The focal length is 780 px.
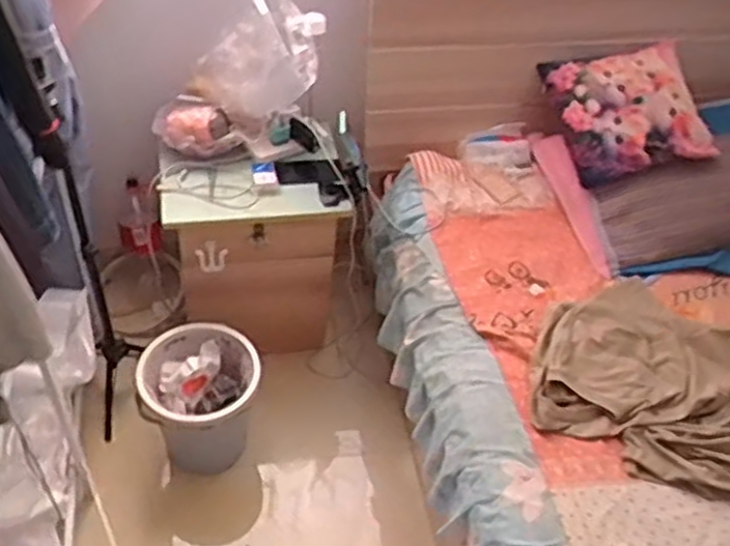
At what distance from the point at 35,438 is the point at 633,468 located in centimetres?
114.4

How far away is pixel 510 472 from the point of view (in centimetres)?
128.9

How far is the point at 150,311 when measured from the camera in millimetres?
2069

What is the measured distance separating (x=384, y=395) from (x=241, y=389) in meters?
0.440

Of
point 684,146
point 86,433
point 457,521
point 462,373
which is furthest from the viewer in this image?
point 86,433

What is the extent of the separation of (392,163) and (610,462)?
2.949ft

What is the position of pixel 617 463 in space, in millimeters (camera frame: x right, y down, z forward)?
(413, 313, 1299)

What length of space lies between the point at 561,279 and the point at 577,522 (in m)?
0.545

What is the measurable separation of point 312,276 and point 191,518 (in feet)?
2.350

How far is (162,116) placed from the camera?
1.719 m

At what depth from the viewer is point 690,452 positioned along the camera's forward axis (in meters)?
1.309

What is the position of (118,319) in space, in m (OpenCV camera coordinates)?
(-0.665, 0.126, 2.088)

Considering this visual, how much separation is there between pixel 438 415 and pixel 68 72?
0.967 meters

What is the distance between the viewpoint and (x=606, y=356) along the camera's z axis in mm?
1414

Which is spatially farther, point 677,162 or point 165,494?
point 165,494

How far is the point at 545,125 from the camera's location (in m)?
1.699

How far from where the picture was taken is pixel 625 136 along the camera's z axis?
158.6 cm

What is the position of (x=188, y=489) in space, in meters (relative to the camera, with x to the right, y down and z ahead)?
(-0.442, 0.542, 1.933)

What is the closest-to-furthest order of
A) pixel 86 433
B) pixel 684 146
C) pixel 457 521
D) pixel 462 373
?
pixel 457 521 < pixel 462 373 < pixel 684 146 < pixel 86 433

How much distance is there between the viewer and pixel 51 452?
1591 mm

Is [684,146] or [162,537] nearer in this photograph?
[684,146]

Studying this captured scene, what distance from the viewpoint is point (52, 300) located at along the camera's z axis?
1750 mm

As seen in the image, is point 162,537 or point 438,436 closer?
point 438,436
